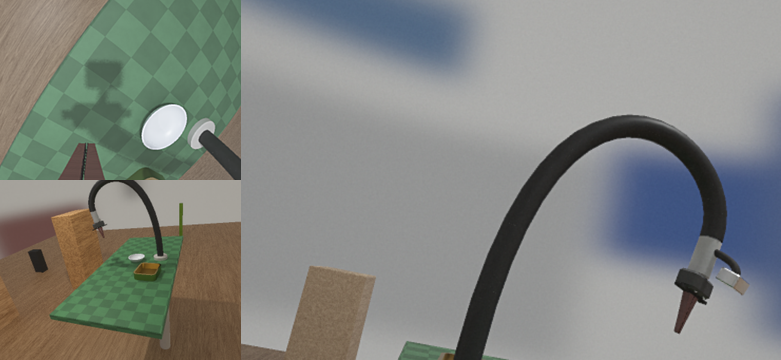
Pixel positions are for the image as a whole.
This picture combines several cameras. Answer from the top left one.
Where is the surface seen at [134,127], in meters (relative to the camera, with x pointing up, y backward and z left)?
(-0.077, -0.342, -0.030)

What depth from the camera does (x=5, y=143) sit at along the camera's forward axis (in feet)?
3.570

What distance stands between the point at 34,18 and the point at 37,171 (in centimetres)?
92.0

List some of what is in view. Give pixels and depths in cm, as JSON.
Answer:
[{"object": "bowl", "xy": [164, 127], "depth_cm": 36.5}]

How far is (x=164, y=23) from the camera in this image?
0.283m

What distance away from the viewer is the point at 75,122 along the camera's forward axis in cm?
29.6

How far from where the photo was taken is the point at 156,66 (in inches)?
12.13

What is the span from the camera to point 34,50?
94.3 centimetres

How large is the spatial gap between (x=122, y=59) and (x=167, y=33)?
0.099 metres

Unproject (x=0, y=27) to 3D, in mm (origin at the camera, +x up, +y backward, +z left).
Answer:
(417, -811, 743)

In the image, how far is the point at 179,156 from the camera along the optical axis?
17.23 inches

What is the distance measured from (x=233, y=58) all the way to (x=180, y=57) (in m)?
0.194

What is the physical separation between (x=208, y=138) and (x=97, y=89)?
30.6 cm

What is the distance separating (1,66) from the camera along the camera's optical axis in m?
0.899

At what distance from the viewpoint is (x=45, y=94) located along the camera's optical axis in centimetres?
26.0
